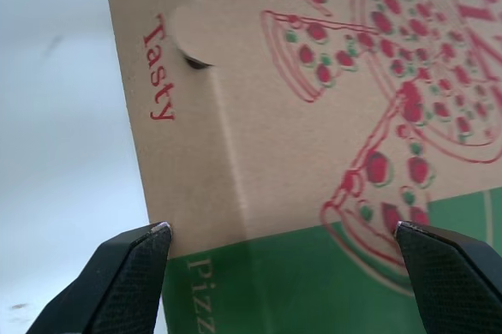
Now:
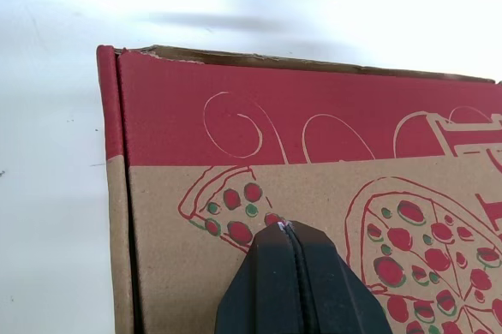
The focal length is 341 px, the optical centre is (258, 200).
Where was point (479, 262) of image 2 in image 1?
[449, 39]
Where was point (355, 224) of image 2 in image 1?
out of view
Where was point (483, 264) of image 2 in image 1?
[452, 41]
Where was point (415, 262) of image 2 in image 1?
[402, 23]
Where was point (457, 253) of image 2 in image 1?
[434, 28]
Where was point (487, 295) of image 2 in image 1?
[452, 61]
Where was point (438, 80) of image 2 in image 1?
out of view
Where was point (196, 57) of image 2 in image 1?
out of view
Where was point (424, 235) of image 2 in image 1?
[410, 9]
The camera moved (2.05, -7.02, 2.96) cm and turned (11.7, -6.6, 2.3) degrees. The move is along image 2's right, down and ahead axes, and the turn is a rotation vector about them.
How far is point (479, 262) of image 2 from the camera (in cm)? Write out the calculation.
In image 1: (449, 39)
Lens distortion: small
Corrected for the turn = (449, 39) rotated by (-11.7, 6.6, -2.3) degrees = (482, 102)
Parallax in y = 102 − 262 = -160 px
Pixels from centre = 102 − 200 = -98 px
Depth = (focal length × move down − pixels from centre × move ahead) / parallax = (341 × (-7.02) − (-98) × 2.96) / (-160) = (-2393.82 − (-290.08)) / (-160) = -2103.74 / (-160) = 13.1 cm
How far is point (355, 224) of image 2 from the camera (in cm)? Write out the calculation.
In image 1: out of view, so can't triangulate
Depth ≈ 11.8 cm
